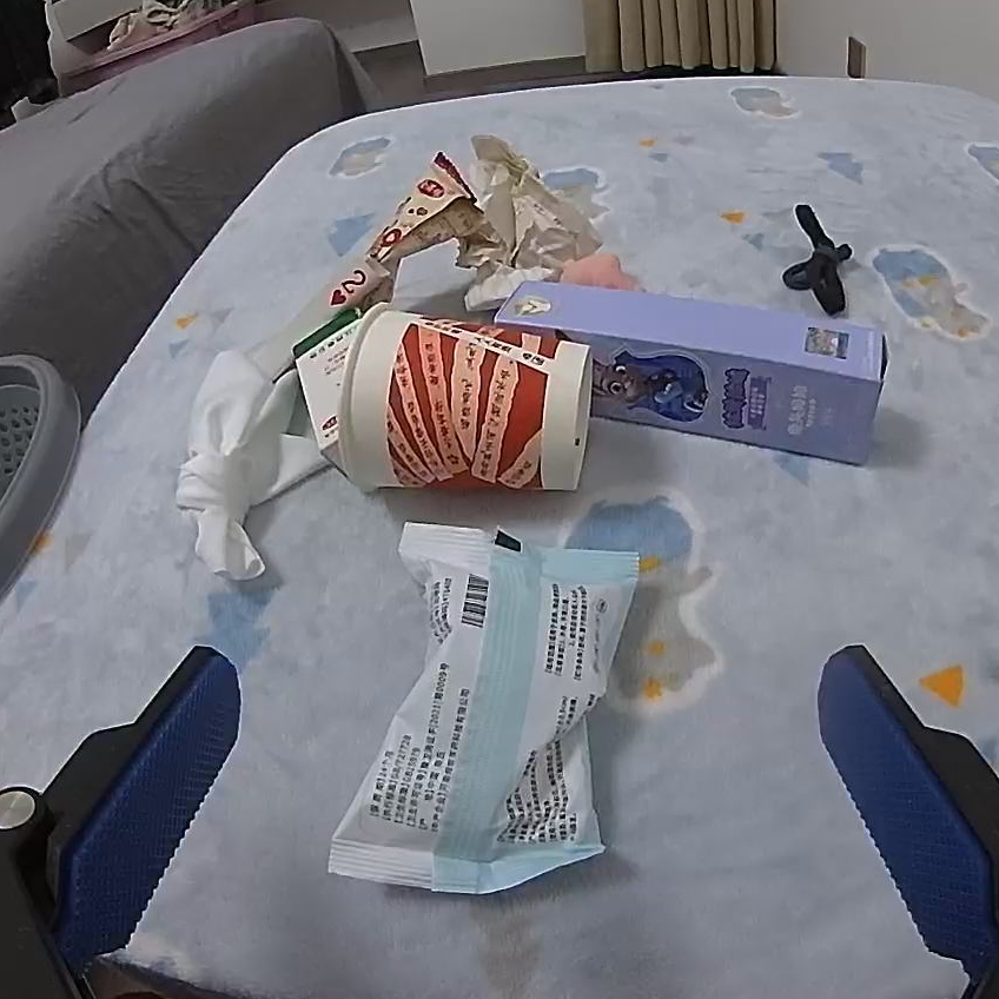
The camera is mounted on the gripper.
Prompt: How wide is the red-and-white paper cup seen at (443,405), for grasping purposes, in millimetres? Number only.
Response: 58

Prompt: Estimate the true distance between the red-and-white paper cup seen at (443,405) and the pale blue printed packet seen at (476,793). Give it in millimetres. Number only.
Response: 126

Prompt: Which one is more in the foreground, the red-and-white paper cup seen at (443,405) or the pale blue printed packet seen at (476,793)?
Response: pale blue printed packet

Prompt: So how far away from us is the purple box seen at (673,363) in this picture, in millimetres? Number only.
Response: 266

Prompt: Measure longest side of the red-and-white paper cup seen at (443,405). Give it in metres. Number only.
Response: 0.084

